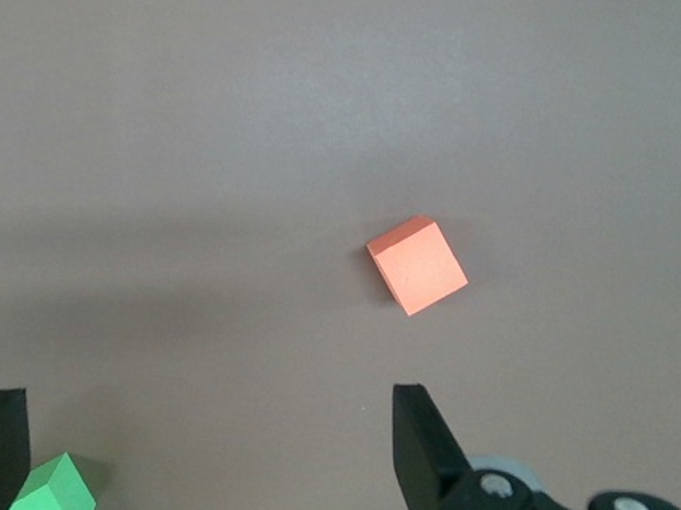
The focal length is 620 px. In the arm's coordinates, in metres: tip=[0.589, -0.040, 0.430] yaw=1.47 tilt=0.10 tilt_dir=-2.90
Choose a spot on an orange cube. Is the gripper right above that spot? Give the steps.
Orange cube: pixel (419, 269)
Where the gripper would land: (252, 224)
Gap right in the image ≈ 0.147 m
Gap up in the image ≈ -0.035 m
Image right, in the arm's axes = (cos(yaw), sin(yaw)) = (cos(1.47), sin(1.47)) = (0.101, 0.995)
Image up, in the arm's axes = (-sin(yaw), cos(yaw)) = (-0.995, 0.101)
Move = gap right · image right + gap up · image up = 0.147 · (0.101, 0.995) + (-0.035) · (-0.995, 0.101) = (0.050, 0.143) m
New position = tip + move = (0.589, -0.040) + (0.050, 0.143) = (0.639, 0.103) m
Length of the move = √(0.050² + 0.143²) = 0.151 m
Lined up (within 0.02 m)? 0.151 ≥ 0.02, so no
